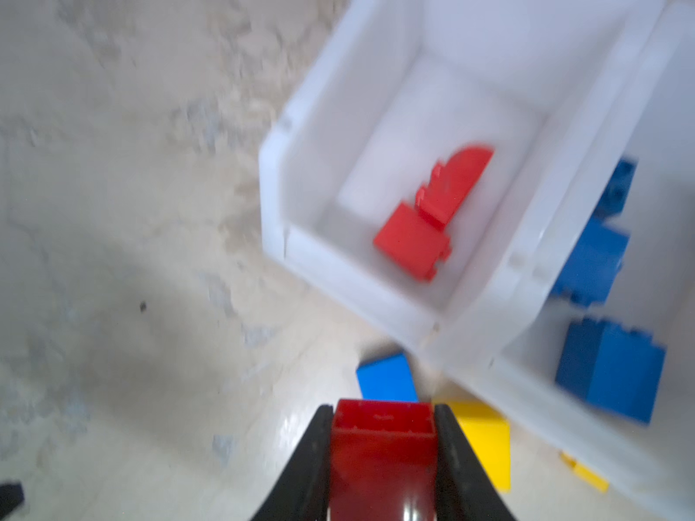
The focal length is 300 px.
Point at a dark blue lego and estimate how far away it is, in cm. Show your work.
Pixel: (613, 361)
Edges: (599, 407), (623, 329)
Size in pixels = √((623 - 599)² + (407 - 329)²) = 82 px
True size ≈ 3.9 cm
Distance from the camera = focal length · true size / size in pixels = 300 · 3.9 / 82 = 14.3 cm
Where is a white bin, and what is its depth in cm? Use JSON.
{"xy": [563, 82], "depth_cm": 17.0}
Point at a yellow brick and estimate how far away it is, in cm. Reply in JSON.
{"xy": [485, 426], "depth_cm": 15.4}
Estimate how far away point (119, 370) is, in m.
0.20
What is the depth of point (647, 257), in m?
0.18
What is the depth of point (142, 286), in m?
0.21
